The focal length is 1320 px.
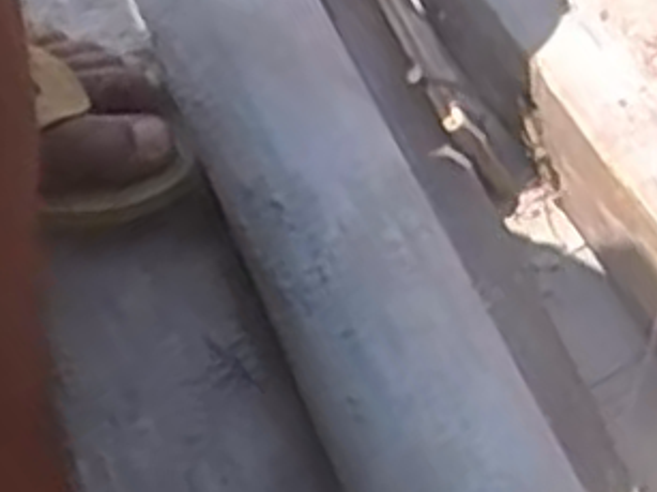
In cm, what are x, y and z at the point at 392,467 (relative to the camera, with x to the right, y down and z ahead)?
(2.2, 7.3, 43.3)

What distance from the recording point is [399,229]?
47.9 cm

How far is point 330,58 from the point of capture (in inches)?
21.65

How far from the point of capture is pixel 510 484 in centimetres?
42.0

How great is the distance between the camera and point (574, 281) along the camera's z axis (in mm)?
559

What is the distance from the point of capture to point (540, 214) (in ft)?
1.897

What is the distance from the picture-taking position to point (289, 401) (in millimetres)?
531

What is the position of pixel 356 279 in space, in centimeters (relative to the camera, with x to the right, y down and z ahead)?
(1.1, 1.2, 46.9)

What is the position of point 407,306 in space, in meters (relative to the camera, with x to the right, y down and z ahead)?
(0.028, 0.021, 0.460)

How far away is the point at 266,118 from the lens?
0.512m

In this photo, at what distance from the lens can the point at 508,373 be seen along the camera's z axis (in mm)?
458

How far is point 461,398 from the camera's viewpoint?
43.7 cm
